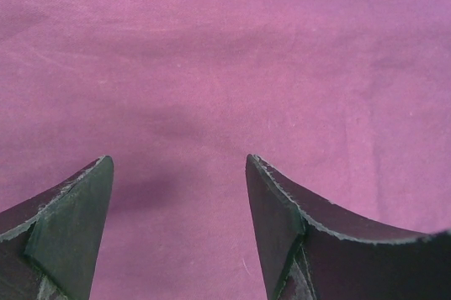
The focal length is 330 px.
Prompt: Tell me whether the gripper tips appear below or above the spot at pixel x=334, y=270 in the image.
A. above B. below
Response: A. above

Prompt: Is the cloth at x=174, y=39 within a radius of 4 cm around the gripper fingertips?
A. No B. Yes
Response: A. No

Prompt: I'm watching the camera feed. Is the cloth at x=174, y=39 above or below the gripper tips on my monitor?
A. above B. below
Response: A. above

